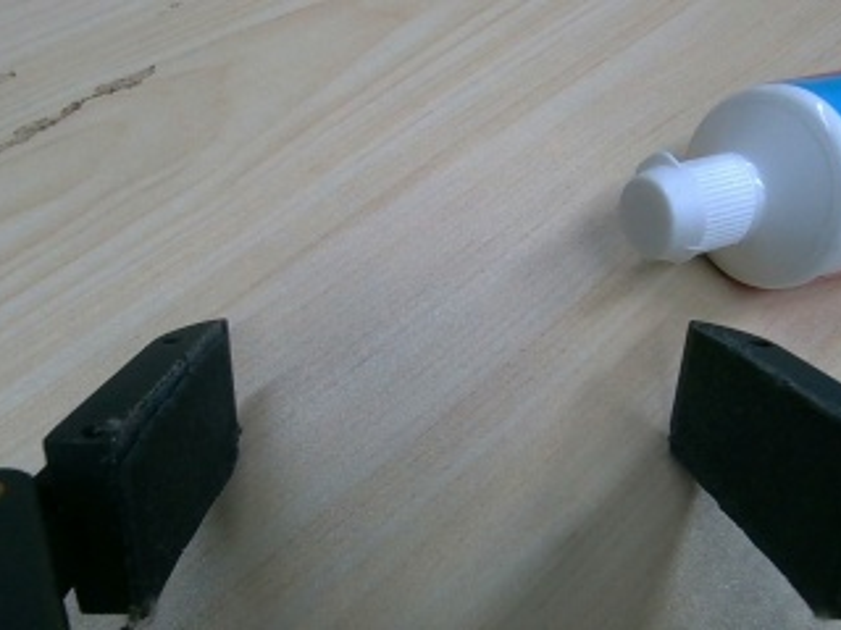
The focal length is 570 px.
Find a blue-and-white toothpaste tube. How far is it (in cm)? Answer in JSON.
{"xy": [813, 190], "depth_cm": 9.3}
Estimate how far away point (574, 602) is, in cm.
9.2
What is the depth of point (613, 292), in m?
0.119
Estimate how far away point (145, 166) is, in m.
0.135
